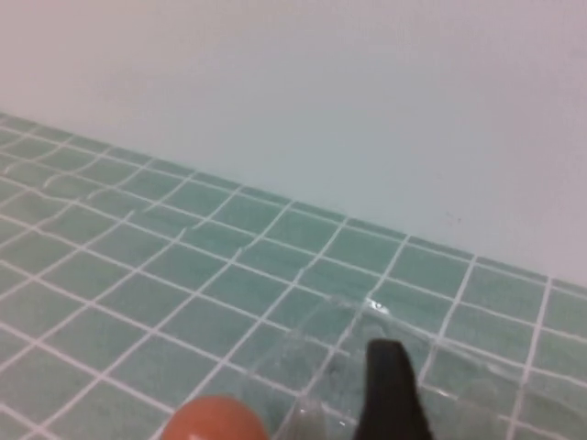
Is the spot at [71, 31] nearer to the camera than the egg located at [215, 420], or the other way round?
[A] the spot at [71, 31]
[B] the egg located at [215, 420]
B
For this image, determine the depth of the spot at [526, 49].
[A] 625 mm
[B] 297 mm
B
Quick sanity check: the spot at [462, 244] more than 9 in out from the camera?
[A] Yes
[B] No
A
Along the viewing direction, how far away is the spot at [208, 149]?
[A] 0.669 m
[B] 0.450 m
B
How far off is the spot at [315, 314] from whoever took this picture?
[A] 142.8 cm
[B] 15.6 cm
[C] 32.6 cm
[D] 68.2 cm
C
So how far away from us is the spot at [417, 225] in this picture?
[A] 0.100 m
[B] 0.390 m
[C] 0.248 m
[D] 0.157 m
B
